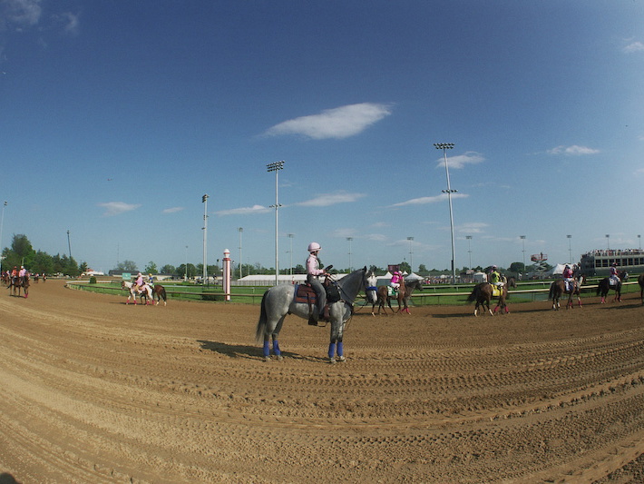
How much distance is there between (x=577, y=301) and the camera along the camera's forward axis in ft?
72.4

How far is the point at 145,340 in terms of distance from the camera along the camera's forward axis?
10.4 meters

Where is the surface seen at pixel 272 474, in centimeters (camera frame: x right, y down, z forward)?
(-45, 210, 350)

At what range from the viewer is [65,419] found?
468 centimetres

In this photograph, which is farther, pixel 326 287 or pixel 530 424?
pixel 326 287

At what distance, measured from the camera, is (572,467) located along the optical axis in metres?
3.49

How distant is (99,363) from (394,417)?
19.7ft

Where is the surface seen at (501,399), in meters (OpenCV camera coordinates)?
(2.51, 2.20, 5.44)

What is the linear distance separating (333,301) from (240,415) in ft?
10.5

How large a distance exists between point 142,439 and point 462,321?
521 inches

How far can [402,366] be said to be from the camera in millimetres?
7512

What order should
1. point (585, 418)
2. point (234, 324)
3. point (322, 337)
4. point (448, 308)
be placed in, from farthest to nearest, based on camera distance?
point (448, 308), point (234, 324), point (322, 337), point (585, 418)

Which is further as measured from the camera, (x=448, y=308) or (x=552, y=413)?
(x=448, y=308)

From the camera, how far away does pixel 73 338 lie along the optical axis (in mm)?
10727

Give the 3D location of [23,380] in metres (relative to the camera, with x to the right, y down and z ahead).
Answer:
(-4.87, 2.25, 6.32)

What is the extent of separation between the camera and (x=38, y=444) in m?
4.03

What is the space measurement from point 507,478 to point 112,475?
137 inches

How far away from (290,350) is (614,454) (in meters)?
6.44

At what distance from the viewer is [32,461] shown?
3.70m

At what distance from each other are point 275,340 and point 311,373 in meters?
1.52

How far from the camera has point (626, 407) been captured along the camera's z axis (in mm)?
4930

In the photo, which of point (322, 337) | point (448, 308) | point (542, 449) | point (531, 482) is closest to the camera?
point (531, 482)

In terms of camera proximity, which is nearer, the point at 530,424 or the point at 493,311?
the point at 530,424
